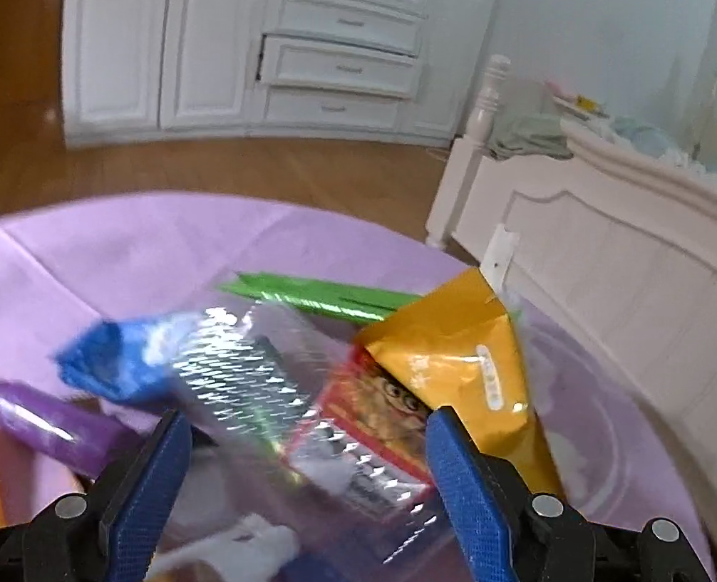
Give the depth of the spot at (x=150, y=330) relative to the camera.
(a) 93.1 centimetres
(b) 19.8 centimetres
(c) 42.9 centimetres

b

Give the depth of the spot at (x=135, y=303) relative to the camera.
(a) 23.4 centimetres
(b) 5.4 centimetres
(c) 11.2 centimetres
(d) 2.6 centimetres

a

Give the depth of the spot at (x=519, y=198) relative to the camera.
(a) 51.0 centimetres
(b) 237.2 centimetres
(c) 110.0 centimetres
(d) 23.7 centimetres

c

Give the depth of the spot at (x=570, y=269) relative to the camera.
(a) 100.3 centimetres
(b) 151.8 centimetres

a

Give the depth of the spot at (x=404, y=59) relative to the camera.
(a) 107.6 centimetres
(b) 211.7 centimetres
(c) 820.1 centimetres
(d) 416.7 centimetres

b

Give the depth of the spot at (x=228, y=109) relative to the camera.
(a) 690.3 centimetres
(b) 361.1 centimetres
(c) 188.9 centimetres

c

